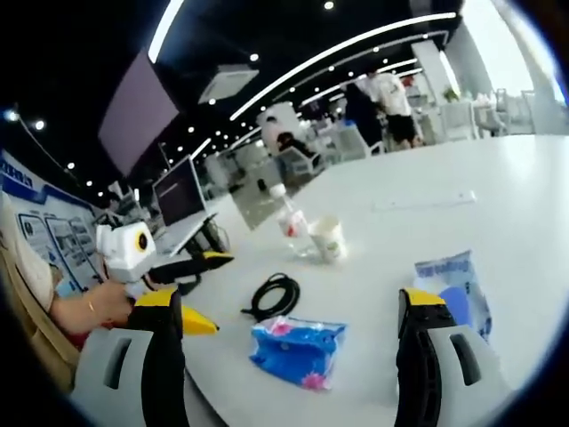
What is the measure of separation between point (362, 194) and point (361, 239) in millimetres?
253

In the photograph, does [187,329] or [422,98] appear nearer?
[187,329]

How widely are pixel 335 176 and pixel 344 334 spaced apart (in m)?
0.817

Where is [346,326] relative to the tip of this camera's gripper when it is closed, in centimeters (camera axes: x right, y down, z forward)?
(7.2, 11.2, 9.7)

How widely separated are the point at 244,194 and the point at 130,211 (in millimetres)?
3115

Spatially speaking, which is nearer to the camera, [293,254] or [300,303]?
[300,303]

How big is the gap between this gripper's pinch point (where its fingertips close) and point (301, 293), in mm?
227

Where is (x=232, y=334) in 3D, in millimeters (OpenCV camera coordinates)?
(-104, 234, 287)

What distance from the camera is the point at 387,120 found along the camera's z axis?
2155 mm

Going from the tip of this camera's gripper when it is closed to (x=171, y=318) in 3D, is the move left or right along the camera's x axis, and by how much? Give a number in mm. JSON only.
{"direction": "left", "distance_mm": 68}

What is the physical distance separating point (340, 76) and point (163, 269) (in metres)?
5.727

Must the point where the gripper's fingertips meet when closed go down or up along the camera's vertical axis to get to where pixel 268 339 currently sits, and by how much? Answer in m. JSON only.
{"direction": "down", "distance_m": 0.129}

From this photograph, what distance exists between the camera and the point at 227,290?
17.10 inches

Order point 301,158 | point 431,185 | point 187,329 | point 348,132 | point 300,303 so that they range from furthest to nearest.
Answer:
1. point 301,158
2. point 348,132
3. point 431,185
4. point 300,303
5. point 187,329

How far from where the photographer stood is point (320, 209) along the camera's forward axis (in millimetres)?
642

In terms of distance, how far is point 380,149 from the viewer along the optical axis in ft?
6.990

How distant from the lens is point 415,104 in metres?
3.641

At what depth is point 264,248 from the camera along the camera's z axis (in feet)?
1.842

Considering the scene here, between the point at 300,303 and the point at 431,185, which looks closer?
the point at 300,303

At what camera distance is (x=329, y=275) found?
344 mm

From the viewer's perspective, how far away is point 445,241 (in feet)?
0.833

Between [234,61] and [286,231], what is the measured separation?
10.796 feet

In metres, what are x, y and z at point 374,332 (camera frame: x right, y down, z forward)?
(0.116, 0.163, 0.194)

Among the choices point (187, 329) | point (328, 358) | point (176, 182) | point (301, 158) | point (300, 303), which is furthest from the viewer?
point (301, 158)

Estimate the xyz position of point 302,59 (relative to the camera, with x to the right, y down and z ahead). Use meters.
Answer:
(0.305, -3.149, 3.009)

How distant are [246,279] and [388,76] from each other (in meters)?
2.639

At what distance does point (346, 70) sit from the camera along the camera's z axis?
4060 millimetres
